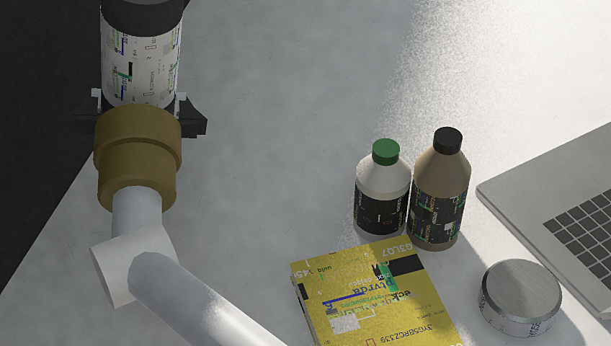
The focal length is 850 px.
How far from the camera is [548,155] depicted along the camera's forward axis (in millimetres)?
1073

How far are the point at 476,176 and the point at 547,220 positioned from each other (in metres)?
0.108

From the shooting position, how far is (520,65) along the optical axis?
1214 mm

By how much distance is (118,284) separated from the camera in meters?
0.724

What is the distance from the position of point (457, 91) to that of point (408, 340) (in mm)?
432

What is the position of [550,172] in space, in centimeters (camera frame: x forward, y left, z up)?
(105.2, -30.4, 0.0)

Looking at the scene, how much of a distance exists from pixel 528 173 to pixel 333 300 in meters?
0.319

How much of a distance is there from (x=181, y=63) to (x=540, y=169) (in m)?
0.521

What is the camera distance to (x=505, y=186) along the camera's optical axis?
1036mm

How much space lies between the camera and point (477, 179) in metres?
1.060

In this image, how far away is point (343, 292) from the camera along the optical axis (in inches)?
35.87

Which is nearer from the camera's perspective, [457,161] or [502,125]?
[457,161]

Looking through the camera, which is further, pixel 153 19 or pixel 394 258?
pixel 394 258

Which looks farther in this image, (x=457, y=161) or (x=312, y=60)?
(x=312, y=60)

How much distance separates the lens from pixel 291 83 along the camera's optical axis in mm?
1188

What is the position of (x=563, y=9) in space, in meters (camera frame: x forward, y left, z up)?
(1.309, -0.398, 0.253)

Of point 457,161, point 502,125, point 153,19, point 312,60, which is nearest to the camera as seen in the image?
point 153,19

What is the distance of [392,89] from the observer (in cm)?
117.9

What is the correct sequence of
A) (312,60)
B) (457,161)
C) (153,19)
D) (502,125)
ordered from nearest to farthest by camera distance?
(153,19) → (457,161) → (502,125) → (312,60)

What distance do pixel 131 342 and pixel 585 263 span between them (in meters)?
0.509

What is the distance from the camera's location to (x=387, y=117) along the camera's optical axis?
1.139 m

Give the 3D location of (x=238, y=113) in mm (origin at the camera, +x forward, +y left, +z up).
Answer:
(1145, 90, 80)

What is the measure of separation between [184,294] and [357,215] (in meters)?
0.343
